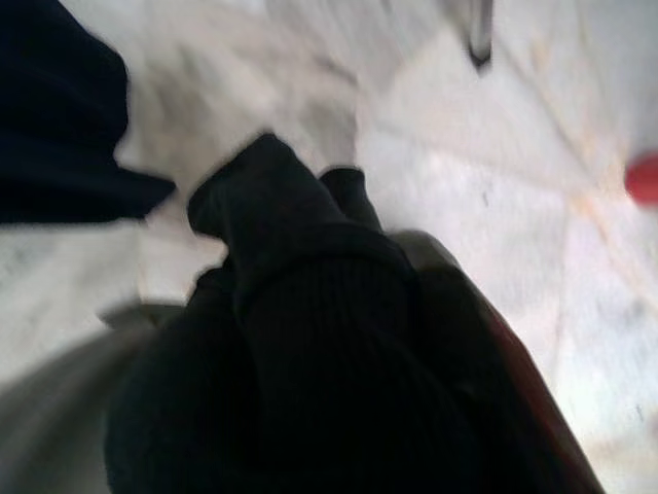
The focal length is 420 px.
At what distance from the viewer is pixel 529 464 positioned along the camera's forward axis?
6.2 cm

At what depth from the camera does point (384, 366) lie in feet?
0.22

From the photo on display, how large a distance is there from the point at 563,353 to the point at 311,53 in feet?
1.86

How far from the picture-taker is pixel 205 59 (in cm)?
54.4

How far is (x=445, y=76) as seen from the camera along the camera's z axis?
569 millimetres

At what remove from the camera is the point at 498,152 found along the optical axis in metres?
0.59

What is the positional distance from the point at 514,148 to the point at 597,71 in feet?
0.53

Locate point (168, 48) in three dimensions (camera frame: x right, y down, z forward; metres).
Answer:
(-0.216, -0.252, 0.540)

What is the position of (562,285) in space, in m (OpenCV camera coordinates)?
(0.340, 0.064, 0.616)

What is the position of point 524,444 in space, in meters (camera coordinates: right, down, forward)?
(0.030, 0.032, 0.065)

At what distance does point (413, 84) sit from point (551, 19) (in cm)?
21.5

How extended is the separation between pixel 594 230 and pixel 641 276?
10.4 centimetres

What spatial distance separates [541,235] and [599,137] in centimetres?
16.3

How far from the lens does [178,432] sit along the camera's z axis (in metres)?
0.07

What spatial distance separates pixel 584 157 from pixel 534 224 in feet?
0.39

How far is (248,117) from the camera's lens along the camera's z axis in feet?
1.81

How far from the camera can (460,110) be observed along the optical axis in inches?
22.67

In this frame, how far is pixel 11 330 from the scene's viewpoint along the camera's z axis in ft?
1.84
